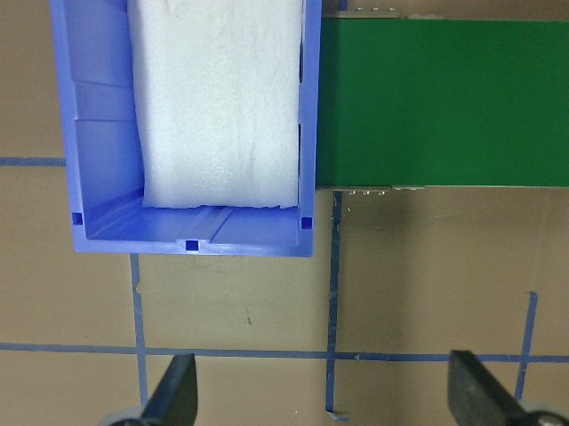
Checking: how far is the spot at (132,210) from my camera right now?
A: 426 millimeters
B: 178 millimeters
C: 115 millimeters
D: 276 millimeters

A

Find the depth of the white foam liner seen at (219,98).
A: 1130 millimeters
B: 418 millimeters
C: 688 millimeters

B

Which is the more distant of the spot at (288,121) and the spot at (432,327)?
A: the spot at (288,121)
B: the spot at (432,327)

B

